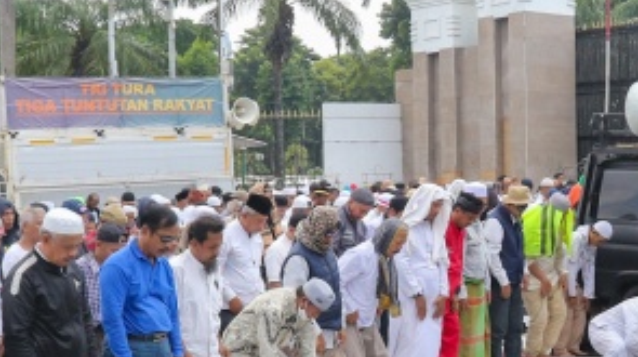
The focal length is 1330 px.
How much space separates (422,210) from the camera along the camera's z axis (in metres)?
11.4

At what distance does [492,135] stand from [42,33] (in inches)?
688

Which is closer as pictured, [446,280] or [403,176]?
[446,280]

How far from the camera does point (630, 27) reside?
26.2 meters

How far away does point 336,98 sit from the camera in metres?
59.7

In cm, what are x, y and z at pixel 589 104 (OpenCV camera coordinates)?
(544, -148, 2686)

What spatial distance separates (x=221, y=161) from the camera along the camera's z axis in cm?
2427

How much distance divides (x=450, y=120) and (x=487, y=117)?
4.04 ft

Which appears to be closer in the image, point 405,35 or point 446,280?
point 446,280

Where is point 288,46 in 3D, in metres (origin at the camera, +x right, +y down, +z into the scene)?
(-0.86, -3.74, 37.80)

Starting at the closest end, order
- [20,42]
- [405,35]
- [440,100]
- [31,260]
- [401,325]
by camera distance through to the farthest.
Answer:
[31,260] < [401,325] < [440,100] < [20,42] < [405,35]

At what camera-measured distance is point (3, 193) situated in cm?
2148

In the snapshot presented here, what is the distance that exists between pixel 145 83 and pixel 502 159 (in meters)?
7.84

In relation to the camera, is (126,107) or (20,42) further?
(20,42)

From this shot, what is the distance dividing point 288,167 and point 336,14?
4484mm

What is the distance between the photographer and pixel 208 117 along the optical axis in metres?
24.4

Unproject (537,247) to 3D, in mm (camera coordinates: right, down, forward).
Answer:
(2223, 705, 13535)

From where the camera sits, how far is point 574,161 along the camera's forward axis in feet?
88.8

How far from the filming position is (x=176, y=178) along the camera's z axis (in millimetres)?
23452

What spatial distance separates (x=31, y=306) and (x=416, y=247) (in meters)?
4.87

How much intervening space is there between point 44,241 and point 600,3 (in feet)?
146

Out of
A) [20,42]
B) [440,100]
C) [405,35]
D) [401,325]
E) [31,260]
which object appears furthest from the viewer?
[405,35]

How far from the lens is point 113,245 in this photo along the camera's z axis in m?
9.34
